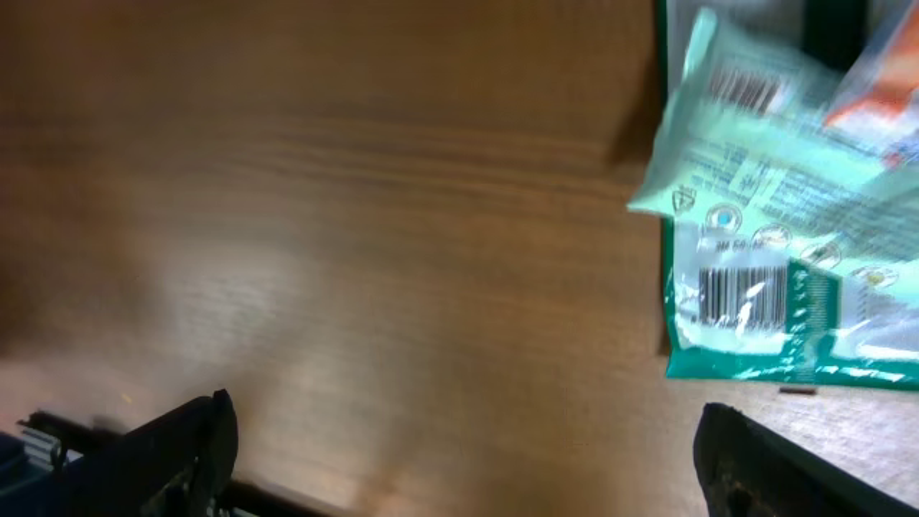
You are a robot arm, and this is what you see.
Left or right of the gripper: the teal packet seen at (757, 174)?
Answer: right
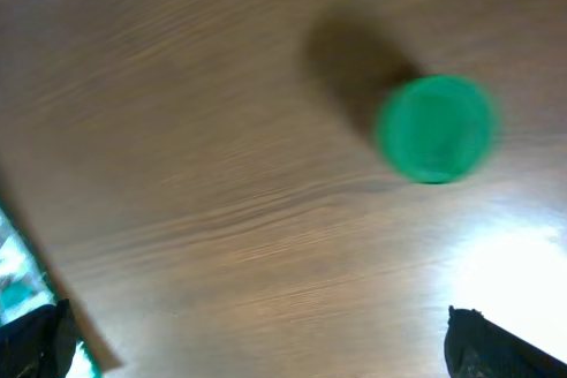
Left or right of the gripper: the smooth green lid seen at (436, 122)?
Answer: right
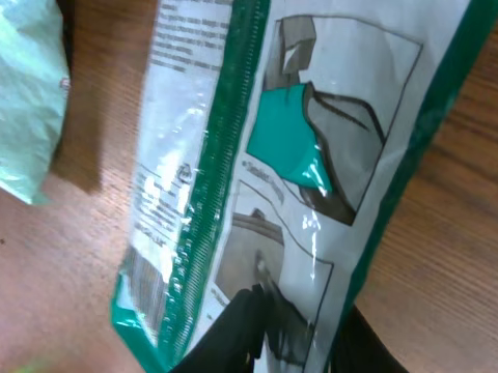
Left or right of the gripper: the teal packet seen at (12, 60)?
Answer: left
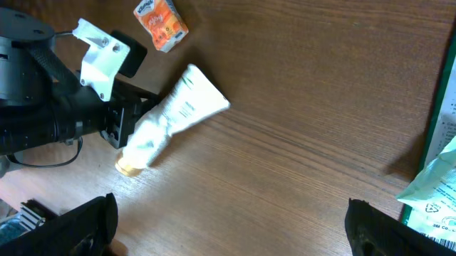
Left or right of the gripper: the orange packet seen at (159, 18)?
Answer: left
